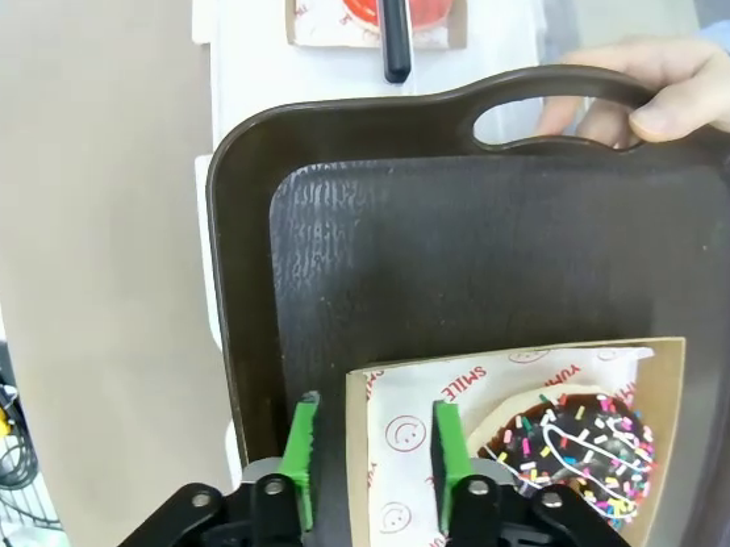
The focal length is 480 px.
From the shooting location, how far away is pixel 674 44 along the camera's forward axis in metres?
0.160

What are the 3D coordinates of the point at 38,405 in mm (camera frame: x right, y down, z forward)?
(-342, 133, 401)

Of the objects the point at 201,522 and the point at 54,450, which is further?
the point at 54,450

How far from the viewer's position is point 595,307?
8.14 inches

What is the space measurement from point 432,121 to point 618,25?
37.6 centimetres

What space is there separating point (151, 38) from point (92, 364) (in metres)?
0.312

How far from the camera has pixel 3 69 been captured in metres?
0.357

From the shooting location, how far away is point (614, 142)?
0.191 meters

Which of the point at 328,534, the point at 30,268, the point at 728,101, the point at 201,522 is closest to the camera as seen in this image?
the point at 201,522

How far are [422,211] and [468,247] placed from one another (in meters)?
0.025

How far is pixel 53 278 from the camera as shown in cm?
38.9

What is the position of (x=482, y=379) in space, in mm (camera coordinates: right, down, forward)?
(46, 41, 178)

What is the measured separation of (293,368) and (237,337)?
0.040 meters

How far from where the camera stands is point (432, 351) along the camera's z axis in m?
0.195

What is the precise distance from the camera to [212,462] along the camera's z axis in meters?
0.420

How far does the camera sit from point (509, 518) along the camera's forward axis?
0.299 ft

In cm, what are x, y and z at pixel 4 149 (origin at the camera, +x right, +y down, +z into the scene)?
(-35.9, -13.1, 36.8)

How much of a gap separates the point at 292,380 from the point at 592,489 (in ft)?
0.424

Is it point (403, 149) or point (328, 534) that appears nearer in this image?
point (403, 149)

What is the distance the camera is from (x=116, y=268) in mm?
392

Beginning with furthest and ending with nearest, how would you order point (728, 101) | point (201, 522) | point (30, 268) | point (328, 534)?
point (30, 268) → point (328, 534) → point (728, 101) → point (201, 522)

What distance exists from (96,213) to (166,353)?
0.474ft

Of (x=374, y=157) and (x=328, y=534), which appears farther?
(x=328, y=534)
